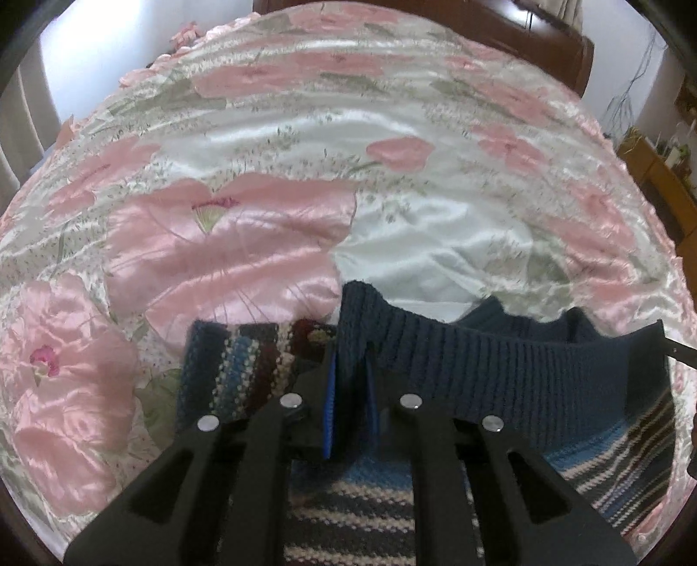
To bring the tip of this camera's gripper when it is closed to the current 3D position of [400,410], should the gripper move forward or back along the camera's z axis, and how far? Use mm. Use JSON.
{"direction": "back", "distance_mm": 58}

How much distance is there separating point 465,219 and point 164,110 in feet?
1.410

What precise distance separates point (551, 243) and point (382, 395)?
257 mm

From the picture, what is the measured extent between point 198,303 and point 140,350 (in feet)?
0.171

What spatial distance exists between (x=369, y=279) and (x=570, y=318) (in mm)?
210

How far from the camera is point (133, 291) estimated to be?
13.9 cm

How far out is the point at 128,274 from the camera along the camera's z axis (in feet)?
0.466

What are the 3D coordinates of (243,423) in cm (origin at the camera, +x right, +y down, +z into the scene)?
(-3.2, 4.2, 7.0)

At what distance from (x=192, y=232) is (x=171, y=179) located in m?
0.095

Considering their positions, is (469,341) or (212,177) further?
(212,177)

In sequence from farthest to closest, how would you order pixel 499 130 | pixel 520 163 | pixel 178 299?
pixel 499 130
pixel 520 163
pixel 178 299

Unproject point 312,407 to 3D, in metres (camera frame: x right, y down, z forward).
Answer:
(-0.012, 0.037, 0.076)

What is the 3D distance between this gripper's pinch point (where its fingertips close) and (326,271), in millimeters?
67

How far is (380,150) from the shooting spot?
0.262m

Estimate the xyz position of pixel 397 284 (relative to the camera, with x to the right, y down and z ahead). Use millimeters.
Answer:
(32, -1, 183)

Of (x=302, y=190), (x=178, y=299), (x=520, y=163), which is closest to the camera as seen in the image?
(x=178, y=299)

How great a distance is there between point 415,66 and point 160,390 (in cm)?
72.7

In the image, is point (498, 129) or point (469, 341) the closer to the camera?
point (469, 341)

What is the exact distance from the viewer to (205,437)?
0.057m

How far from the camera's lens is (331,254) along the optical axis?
183mm

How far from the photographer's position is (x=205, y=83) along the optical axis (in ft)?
1.014

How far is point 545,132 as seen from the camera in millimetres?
426

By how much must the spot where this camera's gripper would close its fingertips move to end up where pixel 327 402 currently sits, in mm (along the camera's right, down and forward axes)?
(-7, 1, -52)

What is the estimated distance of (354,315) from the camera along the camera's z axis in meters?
0.120

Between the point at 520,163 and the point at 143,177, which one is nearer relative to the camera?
the point at 143,177

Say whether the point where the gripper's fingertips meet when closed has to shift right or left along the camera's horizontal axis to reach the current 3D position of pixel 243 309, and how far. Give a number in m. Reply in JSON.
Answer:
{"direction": "left", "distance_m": 0.065}

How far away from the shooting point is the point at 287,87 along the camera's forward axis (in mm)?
316
